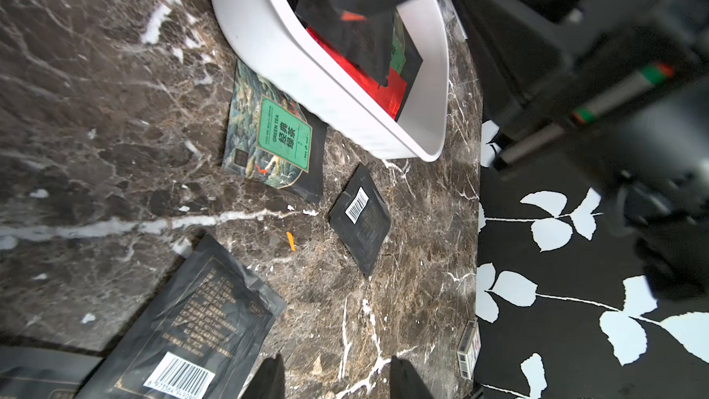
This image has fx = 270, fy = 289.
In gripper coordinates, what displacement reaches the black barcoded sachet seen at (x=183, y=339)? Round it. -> Left by 9 centimeters, down by 3 centimeters, forward by 4 centimeters.
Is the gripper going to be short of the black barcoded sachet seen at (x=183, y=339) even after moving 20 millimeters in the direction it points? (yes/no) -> Yes.
